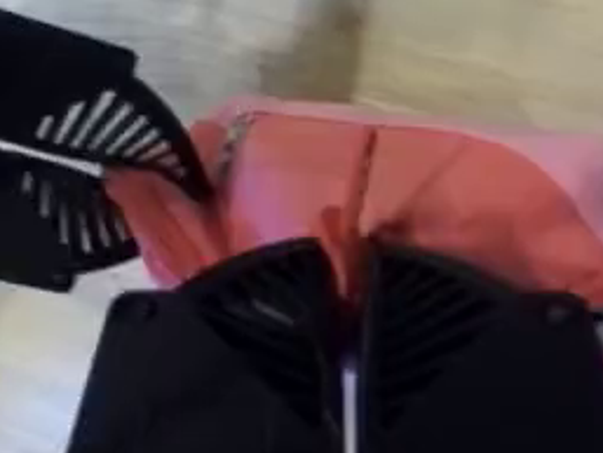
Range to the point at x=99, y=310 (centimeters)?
roughly 43.4 centimeters
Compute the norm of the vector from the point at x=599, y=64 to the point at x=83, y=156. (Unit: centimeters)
roughly 20.4 centimeters
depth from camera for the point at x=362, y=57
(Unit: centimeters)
roughly 37.8 centimeters
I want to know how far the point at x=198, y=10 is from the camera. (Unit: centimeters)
roughly 40.9 centimeters
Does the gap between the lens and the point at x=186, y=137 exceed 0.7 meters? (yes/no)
no
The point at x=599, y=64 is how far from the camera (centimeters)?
roughly 33.9 centimeters
